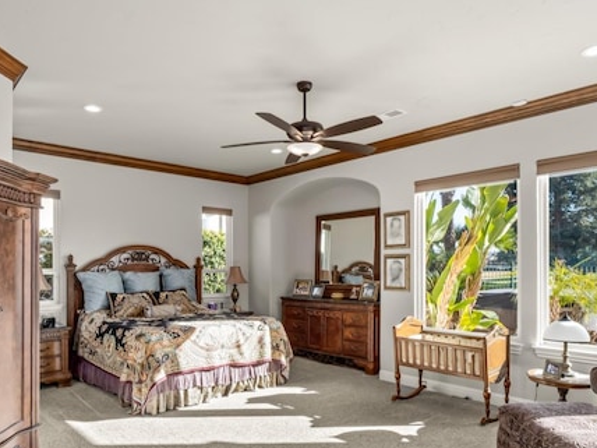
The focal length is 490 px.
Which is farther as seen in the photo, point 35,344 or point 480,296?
point 480,296

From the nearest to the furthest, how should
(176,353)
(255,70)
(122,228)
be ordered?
1. (255,70)
2. (176,353)
3. (122,228)

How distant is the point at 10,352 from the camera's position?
8.46ft

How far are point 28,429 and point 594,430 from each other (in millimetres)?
3110

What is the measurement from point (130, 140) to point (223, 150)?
3.55 ft

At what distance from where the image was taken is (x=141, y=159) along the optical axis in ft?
21.4

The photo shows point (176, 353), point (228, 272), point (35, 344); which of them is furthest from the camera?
point (228, 272)

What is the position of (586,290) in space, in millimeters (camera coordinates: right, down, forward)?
(2485, 588, 4258)

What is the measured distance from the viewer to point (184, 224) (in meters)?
7.01

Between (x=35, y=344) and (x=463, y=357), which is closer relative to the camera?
(x=35, y=344)

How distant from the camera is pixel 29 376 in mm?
2725

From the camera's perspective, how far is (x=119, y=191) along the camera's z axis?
6390 mm

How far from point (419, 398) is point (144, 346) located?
2719 millimetres

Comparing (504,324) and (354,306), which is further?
(354,306)

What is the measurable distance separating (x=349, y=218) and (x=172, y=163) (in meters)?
2.58

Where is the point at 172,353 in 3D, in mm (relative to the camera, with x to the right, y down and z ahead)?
(-1174, 1207, 4409)

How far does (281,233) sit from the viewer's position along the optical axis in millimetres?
7561

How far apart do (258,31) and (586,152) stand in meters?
2.92

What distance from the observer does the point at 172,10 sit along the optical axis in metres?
2.82

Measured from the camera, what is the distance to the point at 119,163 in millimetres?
6363

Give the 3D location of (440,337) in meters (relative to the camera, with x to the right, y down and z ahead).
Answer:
(1.38, 1.11, 4.74)

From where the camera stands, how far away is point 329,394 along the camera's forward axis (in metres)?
4.89

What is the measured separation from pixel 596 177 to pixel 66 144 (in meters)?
5.46
